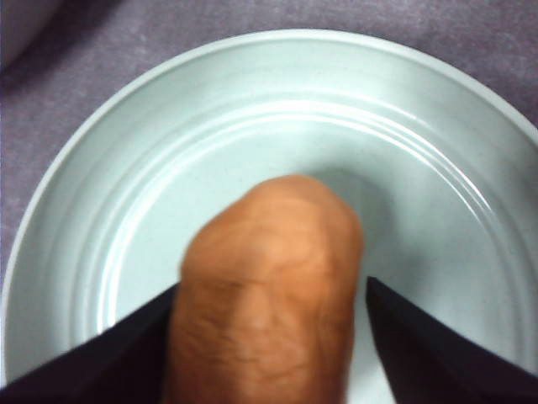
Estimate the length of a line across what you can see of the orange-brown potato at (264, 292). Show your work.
Real span ≈ 4.6 cm
Endpoints: (180, 284), (353, 301)
Span in pixels = √((353 − 180)² + (301 − 284)²) = 174 px
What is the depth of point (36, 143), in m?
0.176
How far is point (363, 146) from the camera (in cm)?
14.0
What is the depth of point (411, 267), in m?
0.134
